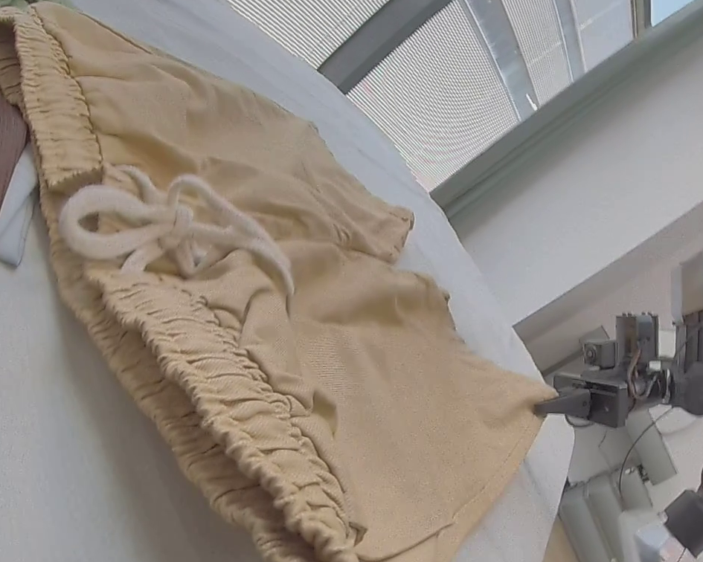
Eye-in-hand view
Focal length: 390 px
depth to the point at (x=173, y=100)	0.211 m
more remote of the point at (x=419, y=30) and the point at (x=49, y=261)	the point at (x=419, y=30)
the point at (x=63, y=62) or the point at (x=541, y=284) nearer camera	the point at (x=63, y=62)
the point at (x=501, y=158) distance from viewpoint	2.106 m
